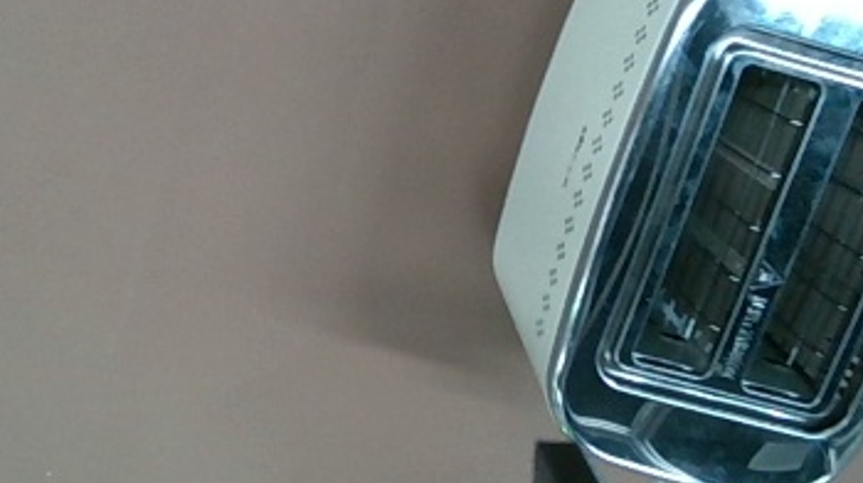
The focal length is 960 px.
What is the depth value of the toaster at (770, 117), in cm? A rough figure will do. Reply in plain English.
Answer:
It's 41 cm away.
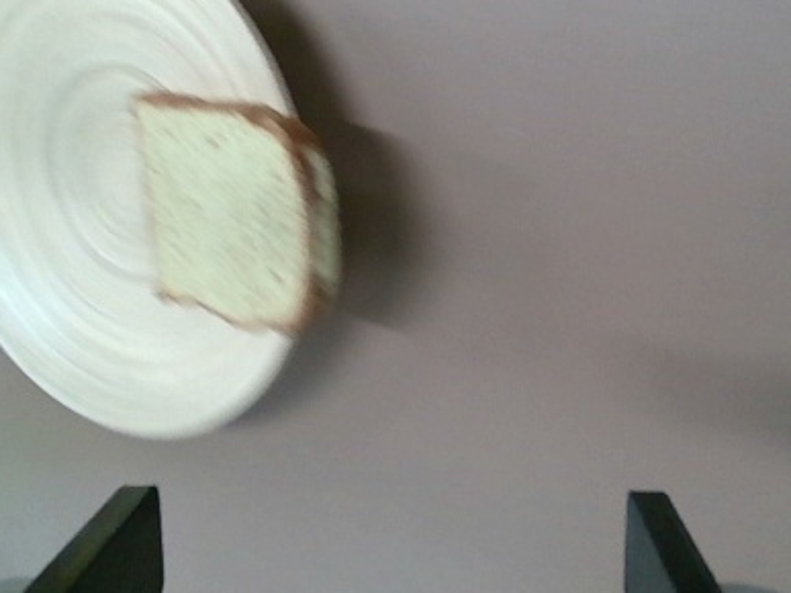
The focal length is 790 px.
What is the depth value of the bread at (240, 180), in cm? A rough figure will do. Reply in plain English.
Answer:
It's 37 cm away.
